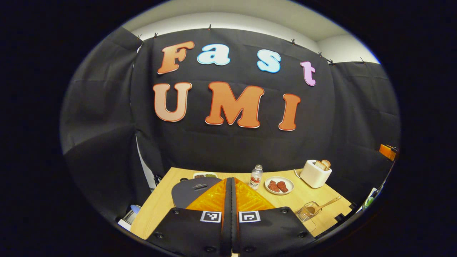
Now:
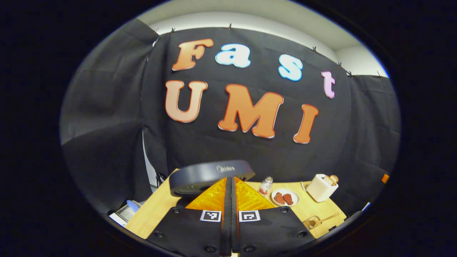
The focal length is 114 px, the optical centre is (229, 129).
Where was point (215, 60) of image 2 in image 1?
[197, 61]
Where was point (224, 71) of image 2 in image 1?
[205, 70]
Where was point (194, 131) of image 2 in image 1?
[184, 129]
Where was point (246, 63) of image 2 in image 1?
[226, 61]
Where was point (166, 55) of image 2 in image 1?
[151, 60]
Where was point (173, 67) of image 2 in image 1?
[159, 71]
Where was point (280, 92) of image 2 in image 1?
[261, 85]
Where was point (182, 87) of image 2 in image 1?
[168, 89]
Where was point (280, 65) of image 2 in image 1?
[259, 60]
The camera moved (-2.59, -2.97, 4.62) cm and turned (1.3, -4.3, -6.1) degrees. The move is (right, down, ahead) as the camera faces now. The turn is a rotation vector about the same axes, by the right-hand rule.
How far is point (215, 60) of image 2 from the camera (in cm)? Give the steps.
In image 1: (197, 61)
Lens distortion: too large to triangulate
Depth ≈ 59.0 cm
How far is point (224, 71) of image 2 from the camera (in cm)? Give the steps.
In image 1: (205, 70)
Lens distortion: too large to triangulate
Depth ≈ 60.4 cm
